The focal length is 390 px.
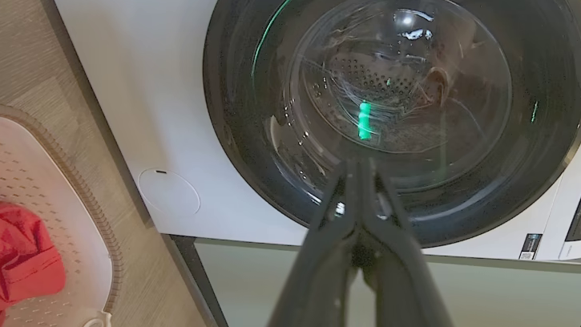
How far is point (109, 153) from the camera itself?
0.722m

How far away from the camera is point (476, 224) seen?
54.4 centimetres

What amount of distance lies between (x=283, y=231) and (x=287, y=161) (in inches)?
7.42

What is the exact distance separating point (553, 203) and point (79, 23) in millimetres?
708

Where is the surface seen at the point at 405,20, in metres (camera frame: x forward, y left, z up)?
(0.436, -0.133, 0.169)

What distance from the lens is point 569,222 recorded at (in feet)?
1.774

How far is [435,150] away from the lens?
0.534 m

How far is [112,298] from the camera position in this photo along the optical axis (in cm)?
53.4

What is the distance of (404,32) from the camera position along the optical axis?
0.447 meters

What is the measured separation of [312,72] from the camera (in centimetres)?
51.7

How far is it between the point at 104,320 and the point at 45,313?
6.7 centimetres

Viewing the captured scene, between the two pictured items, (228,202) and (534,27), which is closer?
(534,27)

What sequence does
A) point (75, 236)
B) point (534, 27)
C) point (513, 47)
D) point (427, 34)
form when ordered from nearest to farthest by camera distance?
point (534, 27) < point (513, 47) < point (427, 34) < point (75, 236)

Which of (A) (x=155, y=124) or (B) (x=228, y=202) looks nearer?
(A) (x=155, y=124)

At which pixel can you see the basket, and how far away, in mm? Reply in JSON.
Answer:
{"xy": [51, 220], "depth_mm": 508}

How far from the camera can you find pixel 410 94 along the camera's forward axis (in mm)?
498

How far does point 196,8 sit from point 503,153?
1.423 feet

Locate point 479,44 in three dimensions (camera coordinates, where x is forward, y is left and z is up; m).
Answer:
(0.417, -0.218, 0.138)
